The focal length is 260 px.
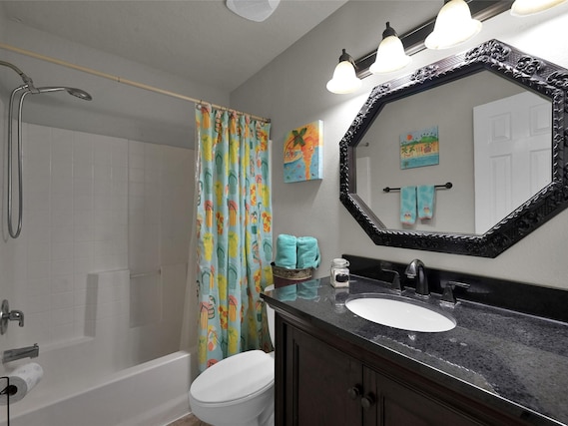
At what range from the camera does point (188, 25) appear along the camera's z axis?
5.81 feet

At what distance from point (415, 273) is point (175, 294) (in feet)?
6.86

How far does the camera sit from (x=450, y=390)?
577 mm

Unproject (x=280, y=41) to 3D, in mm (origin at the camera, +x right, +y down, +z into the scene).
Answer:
(-24, -1226, 1896)

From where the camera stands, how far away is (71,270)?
6.64ft

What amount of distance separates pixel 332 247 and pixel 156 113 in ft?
6.43

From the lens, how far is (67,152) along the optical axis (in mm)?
2013

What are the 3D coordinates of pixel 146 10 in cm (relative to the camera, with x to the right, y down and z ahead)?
(-84, -124, 166)

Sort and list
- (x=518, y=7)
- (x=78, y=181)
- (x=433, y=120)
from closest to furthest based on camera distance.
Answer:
(x=518, y=7), (x=433, y=120), (x=78, y=181)

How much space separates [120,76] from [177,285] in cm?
180

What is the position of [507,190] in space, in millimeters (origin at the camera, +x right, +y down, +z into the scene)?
(808, -82, 919)

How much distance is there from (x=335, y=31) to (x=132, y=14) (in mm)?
1273

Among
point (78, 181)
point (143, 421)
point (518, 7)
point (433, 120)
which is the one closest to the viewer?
point (518, 7)

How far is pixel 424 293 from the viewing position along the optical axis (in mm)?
1080

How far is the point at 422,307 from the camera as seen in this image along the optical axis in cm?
102

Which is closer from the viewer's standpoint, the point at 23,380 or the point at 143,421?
the point at 23,380

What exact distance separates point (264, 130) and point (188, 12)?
840 millimetres

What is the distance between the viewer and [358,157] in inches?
57.5

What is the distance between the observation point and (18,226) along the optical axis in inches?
68.3

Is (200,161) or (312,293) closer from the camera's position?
(312,293)

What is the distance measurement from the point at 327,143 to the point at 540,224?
1.08 meters

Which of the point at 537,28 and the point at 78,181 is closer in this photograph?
the point at 537,28

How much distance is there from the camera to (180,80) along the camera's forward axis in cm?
245
